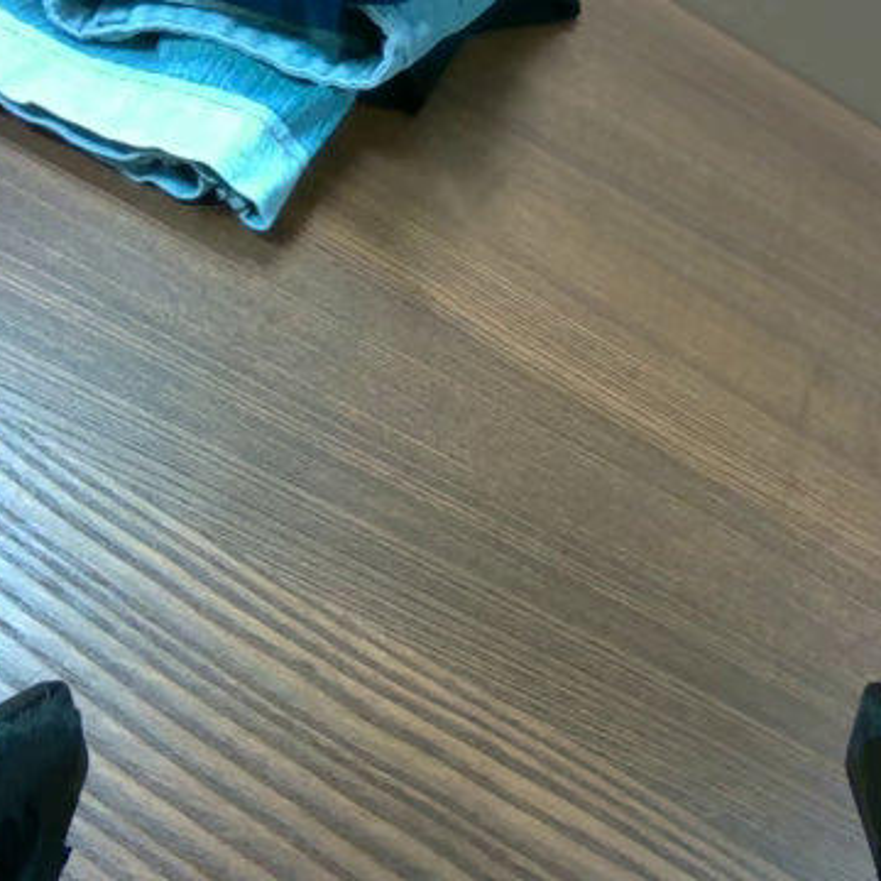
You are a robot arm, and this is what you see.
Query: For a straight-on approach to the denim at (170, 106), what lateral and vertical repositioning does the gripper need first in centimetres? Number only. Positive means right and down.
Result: -10.0, -5.7
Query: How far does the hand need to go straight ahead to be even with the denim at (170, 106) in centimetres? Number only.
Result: 21.2
